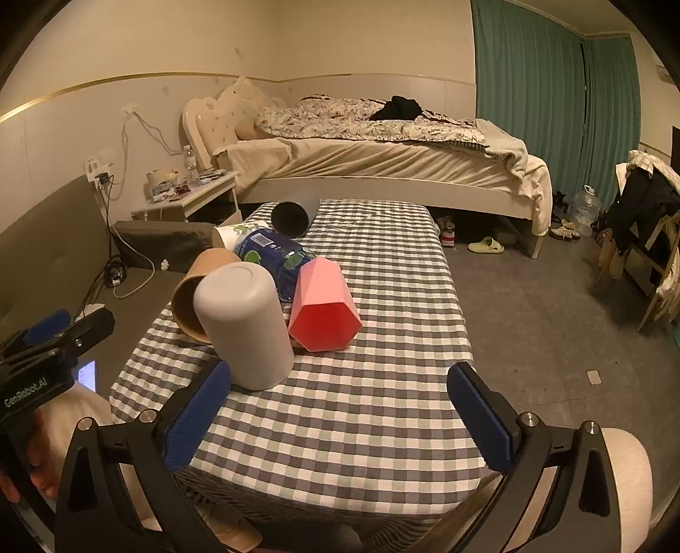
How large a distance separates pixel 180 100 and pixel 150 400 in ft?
5.443

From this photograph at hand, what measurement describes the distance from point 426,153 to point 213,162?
1.234 meters

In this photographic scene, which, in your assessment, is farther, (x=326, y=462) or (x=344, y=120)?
(x=344, y=120)

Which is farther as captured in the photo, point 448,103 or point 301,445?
point 448,103

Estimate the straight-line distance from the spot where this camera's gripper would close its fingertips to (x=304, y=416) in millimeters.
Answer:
109

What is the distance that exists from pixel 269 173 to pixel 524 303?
4.834 feet

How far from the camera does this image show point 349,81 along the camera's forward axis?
210.2 cm

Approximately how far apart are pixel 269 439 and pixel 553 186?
11.851ft

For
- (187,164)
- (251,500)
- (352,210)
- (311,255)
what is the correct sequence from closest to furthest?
1. (251,500)
2. (311,255)
3. (352,210)
4. (187,164)

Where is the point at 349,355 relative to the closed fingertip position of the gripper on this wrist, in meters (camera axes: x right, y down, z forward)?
(0.008, 0.033, 0.125)

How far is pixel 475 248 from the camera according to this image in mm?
1377

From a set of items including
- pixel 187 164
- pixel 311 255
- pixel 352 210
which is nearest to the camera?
pixel 311 255

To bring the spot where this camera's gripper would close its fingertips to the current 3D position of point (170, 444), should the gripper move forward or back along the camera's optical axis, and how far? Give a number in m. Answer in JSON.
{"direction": "back", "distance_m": 0.076}

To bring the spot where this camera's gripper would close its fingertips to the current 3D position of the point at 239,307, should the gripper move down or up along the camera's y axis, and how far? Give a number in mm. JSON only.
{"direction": "up", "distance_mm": 21}

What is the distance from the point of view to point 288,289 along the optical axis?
0.299 metres

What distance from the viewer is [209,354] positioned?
0.841ft

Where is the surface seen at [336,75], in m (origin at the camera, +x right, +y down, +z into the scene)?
(-0.028, -2.169, 2.079)

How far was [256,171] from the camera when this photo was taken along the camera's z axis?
1.320m

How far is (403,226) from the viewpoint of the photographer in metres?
0.476

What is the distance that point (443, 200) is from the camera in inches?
47.98

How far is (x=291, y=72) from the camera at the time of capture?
2096 mm

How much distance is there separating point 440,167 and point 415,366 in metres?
1.223

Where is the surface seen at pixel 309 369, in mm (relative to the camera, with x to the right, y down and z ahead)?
(-29, 81, 242)

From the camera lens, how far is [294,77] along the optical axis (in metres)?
2.132

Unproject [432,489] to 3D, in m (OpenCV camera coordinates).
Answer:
(0.070, 0.152, 0.142)

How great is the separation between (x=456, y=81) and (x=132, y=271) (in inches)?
120.54

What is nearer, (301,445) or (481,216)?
(301,445)
